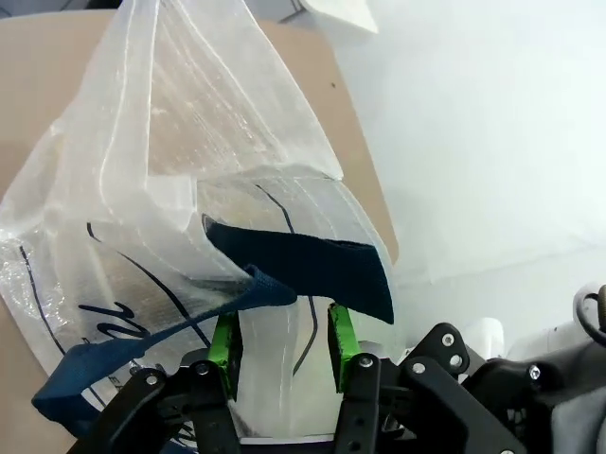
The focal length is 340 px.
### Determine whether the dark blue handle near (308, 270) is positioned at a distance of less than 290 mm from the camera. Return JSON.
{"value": true}

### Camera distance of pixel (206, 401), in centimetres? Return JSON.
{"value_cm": 8.6}

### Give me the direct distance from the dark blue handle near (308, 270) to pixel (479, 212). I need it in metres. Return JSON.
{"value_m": 1.094}

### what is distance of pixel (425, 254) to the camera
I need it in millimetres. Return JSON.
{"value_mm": 1218}

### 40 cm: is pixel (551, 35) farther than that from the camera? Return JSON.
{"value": true}

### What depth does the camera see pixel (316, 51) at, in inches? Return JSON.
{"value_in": 26.9}

